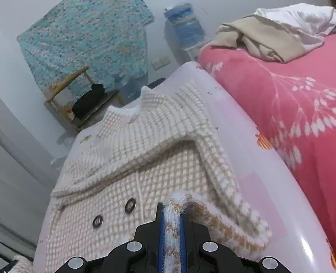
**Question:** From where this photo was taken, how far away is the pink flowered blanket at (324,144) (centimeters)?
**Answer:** 17.5 centimeters

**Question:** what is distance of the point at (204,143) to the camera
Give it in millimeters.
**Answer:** 289 millimeters

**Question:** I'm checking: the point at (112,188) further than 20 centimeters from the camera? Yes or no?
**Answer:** Yes

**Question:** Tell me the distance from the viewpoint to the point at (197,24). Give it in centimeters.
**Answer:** 147.1 centimeters

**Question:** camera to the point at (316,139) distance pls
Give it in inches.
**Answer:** 7.4 inches

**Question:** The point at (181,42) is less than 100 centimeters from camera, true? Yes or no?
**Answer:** No

